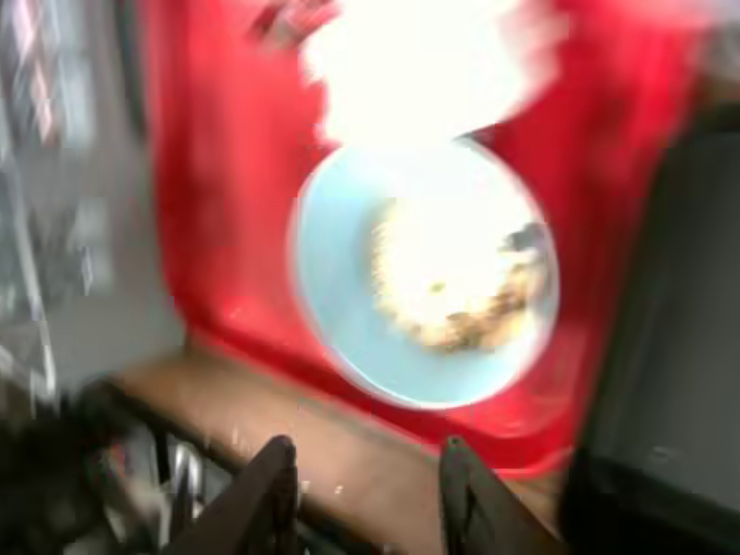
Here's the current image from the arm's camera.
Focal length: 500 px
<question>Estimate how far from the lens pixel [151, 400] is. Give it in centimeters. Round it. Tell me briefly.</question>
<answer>The z-distance from the camera to pixel [151, 400] is 45cm.</answer>
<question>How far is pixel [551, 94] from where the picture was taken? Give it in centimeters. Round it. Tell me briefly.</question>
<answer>From the lens, pixel [551, 94] is about 20cm away.</answer>
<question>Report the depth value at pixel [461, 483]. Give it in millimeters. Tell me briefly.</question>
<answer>In this image, the depth of pixel [461, 483] is roughly 74mm.</answer>
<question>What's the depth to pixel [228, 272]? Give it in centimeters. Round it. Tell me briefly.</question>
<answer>Pixel [228, 272] sits 34cm from the camera.</answer>
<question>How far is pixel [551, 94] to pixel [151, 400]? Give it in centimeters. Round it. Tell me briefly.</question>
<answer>Pixel [551, 94] and pixel [151, 400] sit about 41cm from each other.</answer>
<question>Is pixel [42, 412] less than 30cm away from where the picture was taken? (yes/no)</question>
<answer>no</answer>
